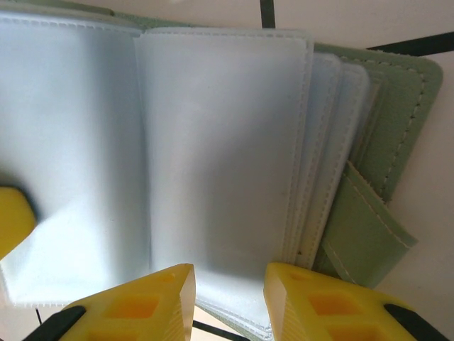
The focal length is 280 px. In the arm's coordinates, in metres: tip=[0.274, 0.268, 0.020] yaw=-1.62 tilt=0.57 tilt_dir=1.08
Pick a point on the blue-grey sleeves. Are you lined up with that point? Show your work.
Blue-grey sleeves: at (220, 142)
Going straight down, the gripper lands at: (233, 277)
Offset right in the picture ≈ 0.001 m
Offset up in the picture ≈ 0.045 m
Picture right, in the arm's axes = (cos(yaw), sin(yaw)) = (cos(-1.62), sin(-1.62)) = (-0.049, -0.999)
Picture up, in the arm's axes = (-sin(yaw), cos(yaw)) = (0.999, -0.049)
Move = offset right · picture right + offset up · picture up = 0.001 · (-0.049, -0.999) + 0.045 · (0.999, -0.049) = (0.045, -0.003) m
Goal = tip + move = (0.274, 0.268) + (0.045, -0.003) = (0.319, 0.265) m
Distance to move = √(0.045² + (-0.003)²) = 0.045 m
Lined up (within 0.02 m)? 0.045 ≥ 0.02, so no
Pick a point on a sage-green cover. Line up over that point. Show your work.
Sage-green cover: at (404, 128)
Going straight down, the gripper lands at: (233, 277)
Offset right in the picture ≈ 0.044 m
Offset up in the picture ≈ 0.049 m
Picture right, in the arm's axes = (cos(yaw), sin(yaw)) = (cos(-1.62), sin(-1.62)) = (-0.049, -0.999)
Picture up, in the arm's axes = (-sin(yaw), cos(yaw)) = (0.999, -0.049)
Move = offset right · picture right + offset up · picture up = 0.044 · (-0.049, -0.999) + 0.049 · (0.999, -0.049) = (0.047, -0.046) m
Goal = tip + move = (0.274, 0.268) + (0.047, -0.046) = (0.321, 0.222) m
Distance to move = √(0.047² + (-0.046)²) = 0.066 m
Lined up to begin with (within 0.02 m)? 0.066 ≥ 0.02, so no
